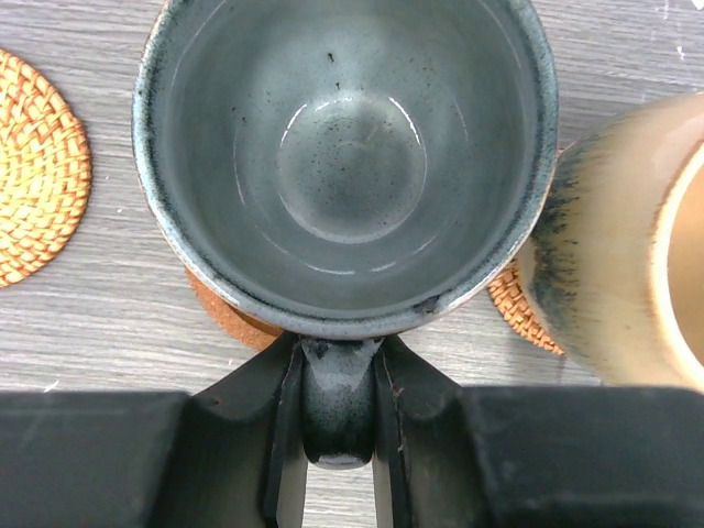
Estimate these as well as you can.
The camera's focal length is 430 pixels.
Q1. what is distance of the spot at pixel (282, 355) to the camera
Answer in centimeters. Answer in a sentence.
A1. The depth of the spot at pixel (282, 355) is 10.1 cm.

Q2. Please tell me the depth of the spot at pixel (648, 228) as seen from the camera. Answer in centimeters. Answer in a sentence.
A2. The camera sees the spot at pixel (648, 228) at a depth of 10.7 cm.

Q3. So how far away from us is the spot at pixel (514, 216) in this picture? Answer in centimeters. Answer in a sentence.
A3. Relative to the camera, the spot at pixel (514, 216) sits at a depth of 8.4 cm.

